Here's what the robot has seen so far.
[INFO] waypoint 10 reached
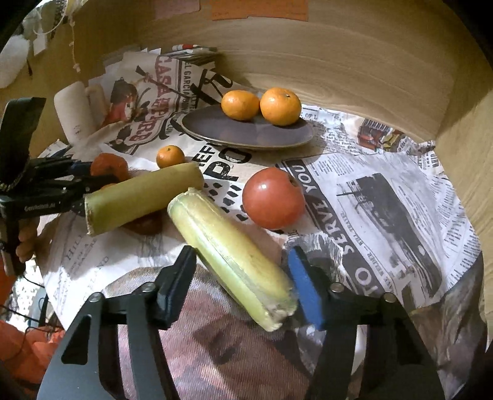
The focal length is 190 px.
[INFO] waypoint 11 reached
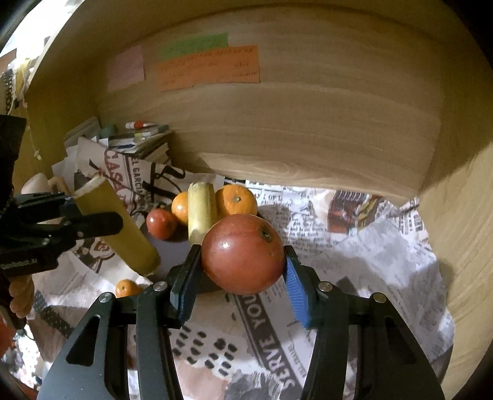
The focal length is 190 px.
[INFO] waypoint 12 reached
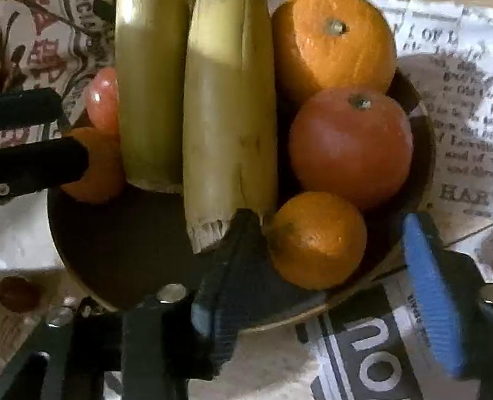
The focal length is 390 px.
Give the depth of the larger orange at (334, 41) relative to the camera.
151 millimeters
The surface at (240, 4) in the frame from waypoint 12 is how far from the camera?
144 millimeters
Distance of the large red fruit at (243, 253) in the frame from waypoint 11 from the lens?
94 millimeters
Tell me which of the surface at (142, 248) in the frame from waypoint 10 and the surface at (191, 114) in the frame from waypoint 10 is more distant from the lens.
the surface at (191, 114) in the frame from waypoint 10
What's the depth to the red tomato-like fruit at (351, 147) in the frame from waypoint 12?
128 millimeters
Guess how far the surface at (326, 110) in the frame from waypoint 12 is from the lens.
136 millimeters
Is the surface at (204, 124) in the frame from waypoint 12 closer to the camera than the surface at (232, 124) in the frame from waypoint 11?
yes
